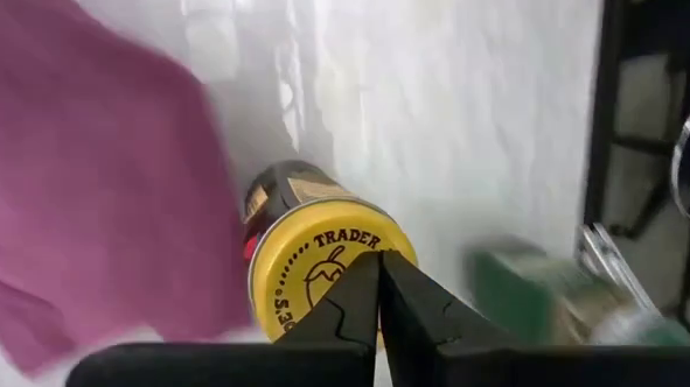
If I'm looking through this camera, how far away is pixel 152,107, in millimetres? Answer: About 164 millimetres
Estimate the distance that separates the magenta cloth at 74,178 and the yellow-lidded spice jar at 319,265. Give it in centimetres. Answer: About 13.2 centimetres
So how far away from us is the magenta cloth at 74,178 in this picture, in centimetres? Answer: About 16.4 centimetres
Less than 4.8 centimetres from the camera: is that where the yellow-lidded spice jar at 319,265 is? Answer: Nope
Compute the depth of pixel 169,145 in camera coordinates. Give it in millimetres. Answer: About 169 millimetres
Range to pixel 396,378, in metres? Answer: About 0.080 metres
